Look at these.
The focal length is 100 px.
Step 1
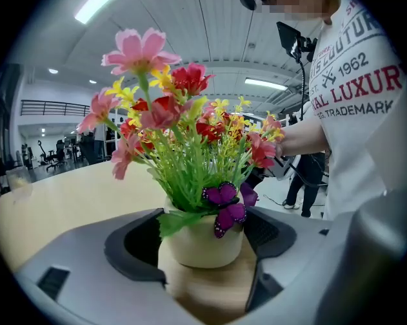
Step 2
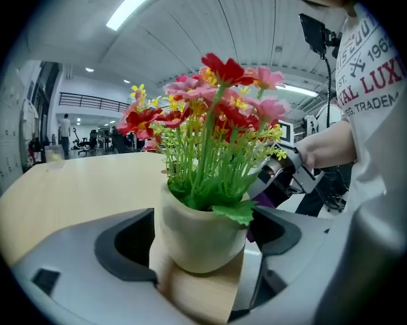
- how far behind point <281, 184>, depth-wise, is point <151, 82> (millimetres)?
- around 2326 millimeters
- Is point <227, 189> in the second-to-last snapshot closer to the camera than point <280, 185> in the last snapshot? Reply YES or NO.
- YES
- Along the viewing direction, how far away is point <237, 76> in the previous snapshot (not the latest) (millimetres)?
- around 2270 millimeters
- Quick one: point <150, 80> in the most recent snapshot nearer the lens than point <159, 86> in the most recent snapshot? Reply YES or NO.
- YES
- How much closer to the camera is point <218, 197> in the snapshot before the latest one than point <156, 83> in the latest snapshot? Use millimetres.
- 2491 millimeters
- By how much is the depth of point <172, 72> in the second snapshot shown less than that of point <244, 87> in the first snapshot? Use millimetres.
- 664 millimeters
